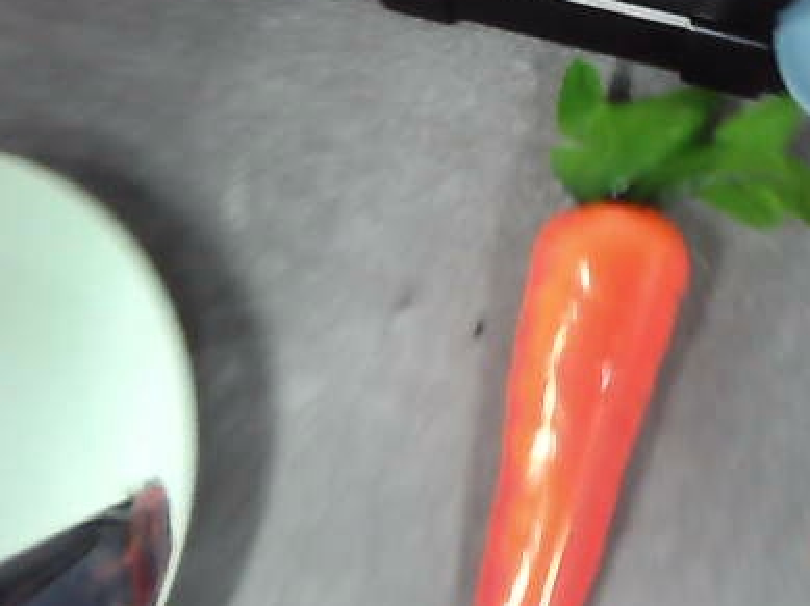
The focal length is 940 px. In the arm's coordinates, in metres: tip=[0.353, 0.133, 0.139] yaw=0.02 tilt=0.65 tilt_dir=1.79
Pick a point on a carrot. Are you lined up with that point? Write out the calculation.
Carrot: at (567, 442)
Where the gripper would land if it went straight down: (555, 546)
Error right in the image ~ 0.003 m
Error up in the image ~ 0.025 m
Image right, in the arm's axes = (cos(yaw), sin(yaw)) = (cos(0.02), sin(0.02)) = (1.000, 0.020)
Image up, in the arm's axes = (-sin(yaw), cos(yaw)) = (-0.020, 1.000)
Move = error right * image right + error up * image up = 0.003 * (1.000, 0.020) + 0.025 * (-0.020, 1.000) = (0.003, 0.025) m
New position = tip + move = (0.353, 0.133) + (0.003, 0.025) = (0.356, 0.158) m
Distance to move = sqrt(0.003**2 + 0.025**2) = 0.025 m
Lined up (within 0.02 m)? 0.025 >= 0.02, so no
